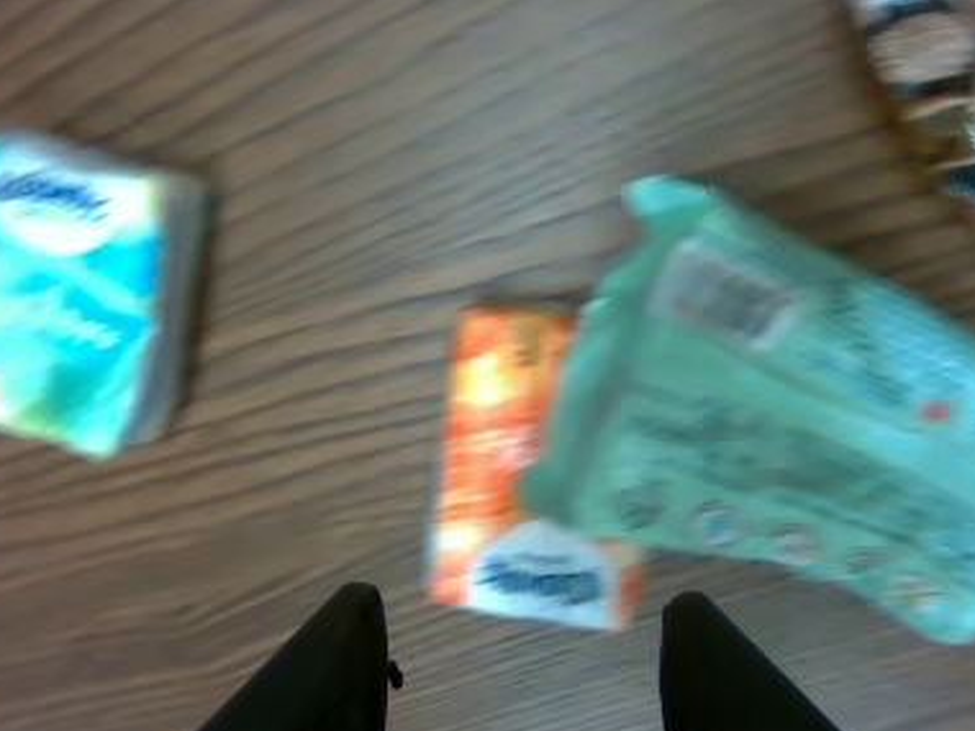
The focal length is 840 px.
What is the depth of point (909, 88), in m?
0.167
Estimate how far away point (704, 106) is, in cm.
20.2
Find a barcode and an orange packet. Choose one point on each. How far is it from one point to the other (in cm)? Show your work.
Barcode: pixel (729, 301), depth ≈ 17.3 cm
Orange packet: pixel (519, 568), depth ≈ 20.0 cm
Difference across the image ≈ 7.7 cm
Depth difference = 20.0 - 17.3 = 2.7 cm
Straight-line distance = √(difference across the image² + depth difference²) = √(7.7² + 2.7²) = 8.2 cm
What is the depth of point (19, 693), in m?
0.260
